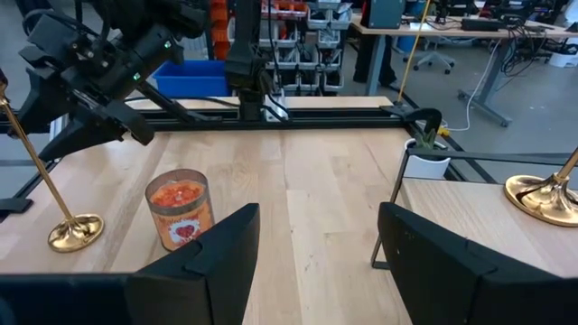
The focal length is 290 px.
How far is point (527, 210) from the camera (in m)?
0.262
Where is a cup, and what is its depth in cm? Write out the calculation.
Location: (177, 195)
Edge pixels: (153, 217), (209, 197)
Size in pixels = sqrt((209 - 153)**2 + (217 - 197)**2) = 59 px
Physical size ~ 6.9 cm
Depth = focal length * physical size / size in pixels = 290 * 6.9 / 59 = 33.9 cm
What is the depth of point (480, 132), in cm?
247.5
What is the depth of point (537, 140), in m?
2.375
